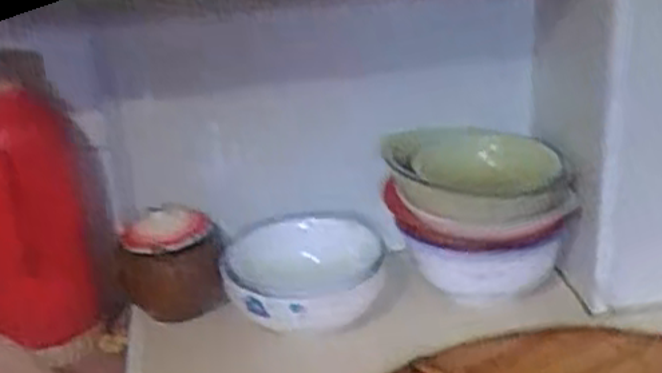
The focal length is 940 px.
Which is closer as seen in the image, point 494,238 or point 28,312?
point 494,238

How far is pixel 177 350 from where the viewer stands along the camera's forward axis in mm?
1172

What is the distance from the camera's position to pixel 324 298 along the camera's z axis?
1.033 metres

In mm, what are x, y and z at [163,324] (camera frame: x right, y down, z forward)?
(-206, 170, 1163)

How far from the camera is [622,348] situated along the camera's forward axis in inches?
39.36

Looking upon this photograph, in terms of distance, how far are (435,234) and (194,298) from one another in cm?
29.7

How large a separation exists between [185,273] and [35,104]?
0.829ft

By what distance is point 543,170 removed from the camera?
3.483 feet

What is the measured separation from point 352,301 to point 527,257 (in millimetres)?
208

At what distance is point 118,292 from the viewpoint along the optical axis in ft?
3.800

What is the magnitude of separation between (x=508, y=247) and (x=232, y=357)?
0.356 metres

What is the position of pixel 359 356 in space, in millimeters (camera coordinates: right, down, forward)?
(32, 195, 1077)

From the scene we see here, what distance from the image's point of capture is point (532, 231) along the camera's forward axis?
3.393ft

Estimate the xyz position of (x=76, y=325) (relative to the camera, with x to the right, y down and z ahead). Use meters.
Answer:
(-0.313, 0.171, 1.167)

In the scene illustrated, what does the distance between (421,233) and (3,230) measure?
1.625 feet

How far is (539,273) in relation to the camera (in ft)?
3.608

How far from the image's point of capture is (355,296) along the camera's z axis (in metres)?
1.027

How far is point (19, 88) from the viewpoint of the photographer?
1031 millimetres

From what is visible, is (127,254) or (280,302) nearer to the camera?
(280,302)

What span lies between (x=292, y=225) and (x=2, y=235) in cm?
34.5

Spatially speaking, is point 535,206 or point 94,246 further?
point 94,246
